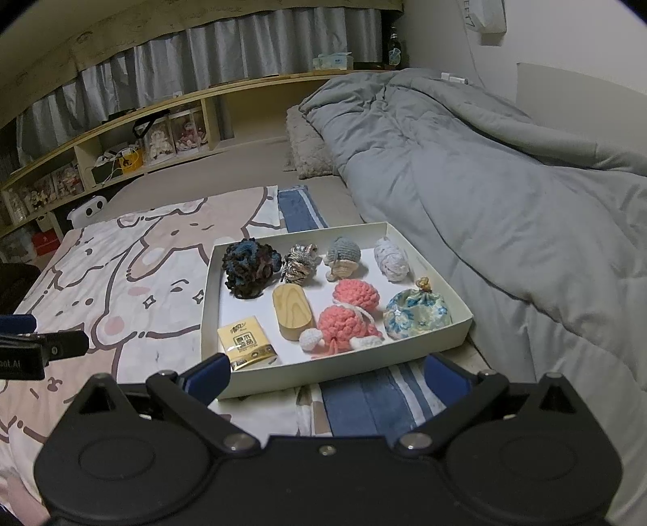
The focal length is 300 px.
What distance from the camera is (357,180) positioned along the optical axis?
67.3 cm

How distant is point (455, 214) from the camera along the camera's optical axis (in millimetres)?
411

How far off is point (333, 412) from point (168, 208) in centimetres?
72.9

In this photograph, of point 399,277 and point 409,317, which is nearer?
point 409,317

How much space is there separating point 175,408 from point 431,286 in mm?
401

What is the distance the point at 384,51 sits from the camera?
1.255 m

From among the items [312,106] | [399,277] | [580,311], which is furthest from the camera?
[312,106]

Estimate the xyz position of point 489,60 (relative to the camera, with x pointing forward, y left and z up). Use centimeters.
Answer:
(74.2, -56.2, 77.9)

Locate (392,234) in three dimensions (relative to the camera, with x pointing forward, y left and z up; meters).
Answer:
(0.521, -0.109, 0.082)

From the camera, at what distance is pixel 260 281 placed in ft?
1.464

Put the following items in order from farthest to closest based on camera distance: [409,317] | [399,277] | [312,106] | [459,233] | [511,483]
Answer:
1. [312,106]
2. [399,277]
3. [459,233]
4. [409,317]
5. [511,483]

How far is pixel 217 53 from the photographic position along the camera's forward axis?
111.8 centimetres

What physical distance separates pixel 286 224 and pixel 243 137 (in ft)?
3.222

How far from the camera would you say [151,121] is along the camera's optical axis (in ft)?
3.410

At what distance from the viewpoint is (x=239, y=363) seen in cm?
30.8

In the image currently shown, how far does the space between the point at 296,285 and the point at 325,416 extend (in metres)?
0.196

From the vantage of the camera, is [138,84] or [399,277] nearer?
[399,277]

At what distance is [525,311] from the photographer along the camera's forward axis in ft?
0.889

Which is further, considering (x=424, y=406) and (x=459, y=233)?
(x=459, y=233)

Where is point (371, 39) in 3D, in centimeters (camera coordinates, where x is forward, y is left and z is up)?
(119.7, -21.7, 127.0)

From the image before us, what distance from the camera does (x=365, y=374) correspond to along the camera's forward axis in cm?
32.7

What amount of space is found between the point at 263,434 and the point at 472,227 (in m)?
0.360

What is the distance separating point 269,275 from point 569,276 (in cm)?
40.5
